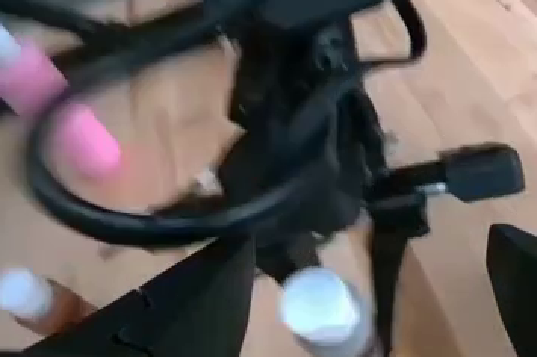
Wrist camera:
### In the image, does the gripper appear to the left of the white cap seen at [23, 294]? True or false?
False.

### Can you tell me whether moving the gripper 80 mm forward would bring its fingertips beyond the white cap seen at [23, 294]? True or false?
False.

